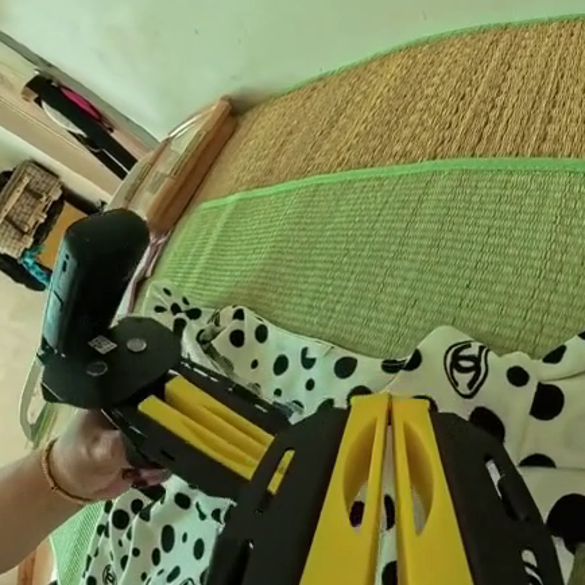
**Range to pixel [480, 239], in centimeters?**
Around 26.2 centimeters.

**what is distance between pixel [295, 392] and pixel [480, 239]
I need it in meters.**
0.191 meters or so.

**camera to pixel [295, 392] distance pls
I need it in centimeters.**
Maybe 30.6 centimeters.

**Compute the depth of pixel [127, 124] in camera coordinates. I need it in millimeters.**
1207 millimeters.

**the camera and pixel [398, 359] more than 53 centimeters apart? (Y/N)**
N

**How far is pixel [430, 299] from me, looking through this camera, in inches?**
Depth: 10.5 inches.

